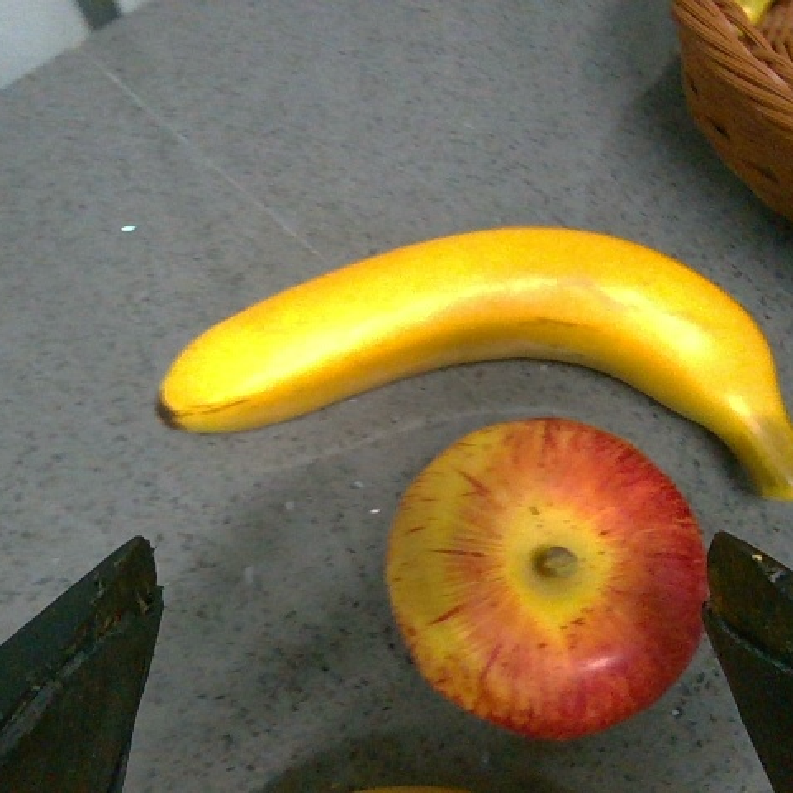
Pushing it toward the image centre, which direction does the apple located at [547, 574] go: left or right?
Left
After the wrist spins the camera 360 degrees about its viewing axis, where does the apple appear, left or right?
Right
